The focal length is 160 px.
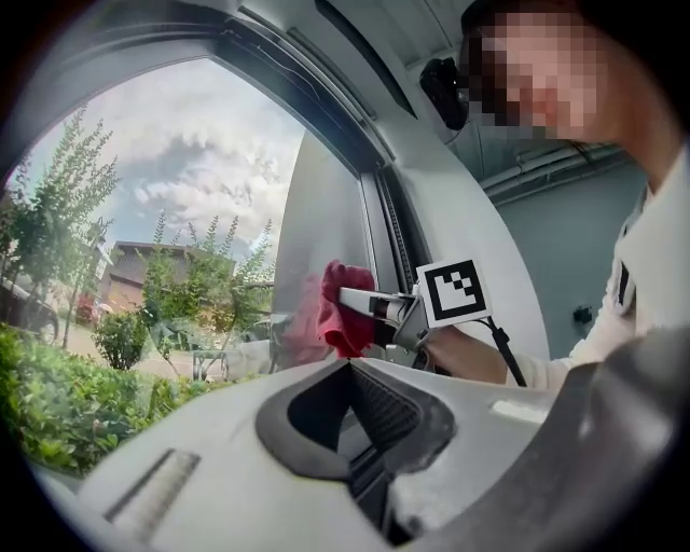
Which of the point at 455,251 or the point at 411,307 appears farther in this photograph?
the point at 455,251

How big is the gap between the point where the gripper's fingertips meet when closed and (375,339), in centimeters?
13.8

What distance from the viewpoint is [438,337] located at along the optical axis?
0.168 meters

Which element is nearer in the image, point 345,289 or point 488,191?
point 345,289

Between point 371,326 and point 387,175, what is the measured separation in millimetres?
568

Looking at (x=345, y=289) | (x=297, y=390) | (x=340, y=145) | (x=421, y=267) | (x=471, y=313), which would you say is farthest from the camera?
(x=340, y=145)

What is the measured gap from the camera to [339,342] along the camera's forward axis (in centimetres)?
22.0

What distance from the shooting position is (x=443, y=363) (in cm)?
16.9

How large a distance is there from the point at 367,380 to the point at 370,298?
0.121 metres

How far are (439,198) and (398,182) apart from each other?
17.1cm

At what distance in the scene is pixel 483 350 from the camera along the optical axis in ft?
0.525

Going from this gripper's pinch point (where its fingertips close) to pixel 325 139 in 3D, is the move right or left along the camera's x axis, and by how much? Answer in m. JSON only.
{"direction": "left", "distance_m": 0.081}

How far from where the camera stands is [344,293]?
0.232 meters

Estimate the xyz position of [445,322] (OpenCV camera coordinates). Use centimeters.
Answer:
(9.5, 4.4, 13.8)

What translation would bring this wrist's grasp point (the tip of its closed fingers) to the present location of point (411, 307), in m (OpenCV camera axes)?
(0.059, -0.021, 0.049)

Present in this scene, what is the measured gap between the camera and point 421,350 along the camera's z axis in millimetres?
171

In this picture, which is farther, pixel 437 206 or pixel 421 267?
pixel 437 206

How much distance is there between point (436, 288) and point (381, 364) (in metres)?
0.097

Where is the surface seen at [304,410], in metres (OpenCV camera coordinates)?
(-0.020, 0.064, 0.064)

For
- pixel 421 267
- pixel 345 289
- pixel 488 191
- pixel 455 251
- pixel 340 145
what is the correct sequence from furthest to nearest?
pixel 488 191 > pixel 340 145 > pixel 455 251 > pixel 345 289 > pixel 421 267

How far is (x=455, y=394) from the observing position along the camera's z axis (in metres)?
0.050

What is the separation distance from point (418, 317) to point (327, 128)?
1.970 feet

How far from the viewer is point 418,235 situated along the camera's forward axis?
451 mm

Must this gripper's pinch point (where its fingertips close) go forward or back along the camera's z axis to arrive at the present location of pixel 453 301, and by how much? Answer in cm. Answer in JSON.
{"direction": "forward", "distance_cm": 3.0}

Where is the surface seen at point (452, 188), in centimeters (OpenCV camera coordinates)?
(33.8, -28.4, 42.8)

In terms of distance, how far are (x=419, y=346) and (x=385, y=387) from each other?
112 millimetres

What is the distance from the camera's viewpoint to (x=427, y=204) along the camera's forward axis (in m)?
0.474
